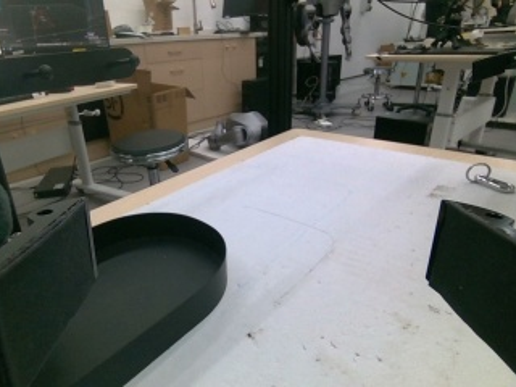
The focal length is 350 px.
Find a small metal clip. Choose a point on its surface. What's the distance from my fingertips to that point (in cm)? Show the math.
Where the fingertips would meet: at (255, 216), depth ≈ 11.4 cm
Small metal clip: at (495, 184), depth ≈ 46.4 cm
Forward = object depth - fingertip depth = 46.4 - 11.4 = 35.0 cm
Right of the fingertips ≈ 35.1 cm
Down from the fingertips ≈ -1.9 cm
Distance = √(forward² + right² + down²) = √(35.0² + 35.1² + (-1.9)²) = 49.6 cm
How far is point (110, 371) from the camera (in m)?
0.210
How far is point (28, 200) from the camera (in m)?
2.044
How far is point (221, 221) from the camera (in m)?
0.417
